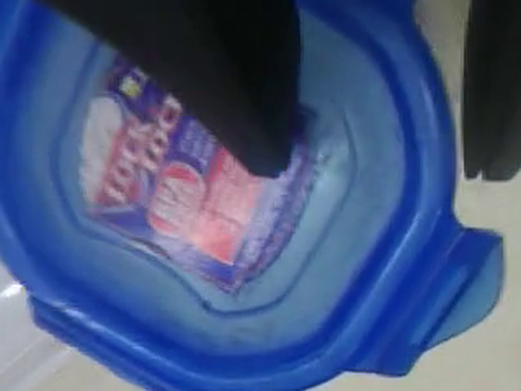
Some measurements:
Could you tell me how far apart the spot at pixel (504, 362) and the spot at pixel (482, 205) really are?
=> approx. 7.0 cm
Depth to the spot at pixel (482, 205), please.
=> approx. 30.7 cm
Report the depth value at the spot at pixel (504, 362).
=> approx. 32.4 cm
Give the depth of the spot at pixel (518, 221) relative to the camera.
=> approx. 30.5 cm
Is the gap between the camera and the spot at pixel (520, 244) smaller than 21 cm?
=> no
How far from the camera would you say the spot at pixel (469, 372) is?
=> approx. 33.0 cm
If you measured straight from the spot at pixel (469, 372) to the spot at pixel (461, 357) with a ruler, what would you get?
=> approx. 0.8 cm
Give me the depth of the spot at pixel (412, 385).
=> approx. 33.9 cm
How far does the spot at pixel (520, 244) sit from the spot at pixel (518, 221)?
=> approx. 1.0 cm
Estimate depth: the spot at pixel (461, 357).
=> approx. 32.9 cm
